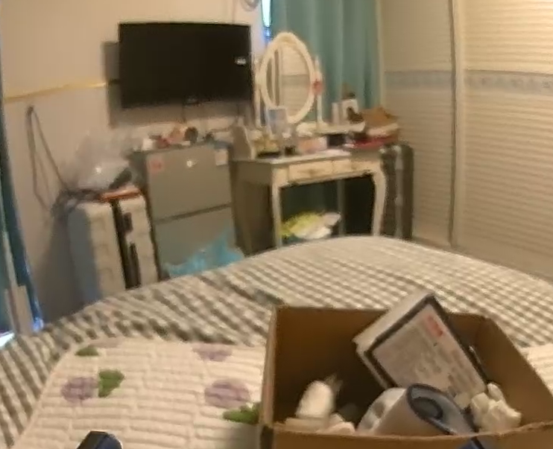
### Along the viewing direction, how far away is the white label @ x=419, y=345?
Seen from the camera, the white label @ x=419, y=345 lies at a depth of 37 cm.

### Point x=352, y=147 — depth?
Point x=352, y=147 is at a depth of 244 cm.

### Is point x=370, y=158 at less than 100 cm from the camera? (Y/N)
N

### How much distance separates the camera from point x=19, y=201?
From where the picture was taken, point x=19, y=201 is about 189 cm away.

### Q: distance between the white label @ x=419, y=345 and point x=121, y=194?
The actual distance between the white label @ x=419, y=345 and point x=121, y=194 is close to 161 cm.

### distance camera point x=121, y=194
The depth at point x=121, y=194 is 178 cm.

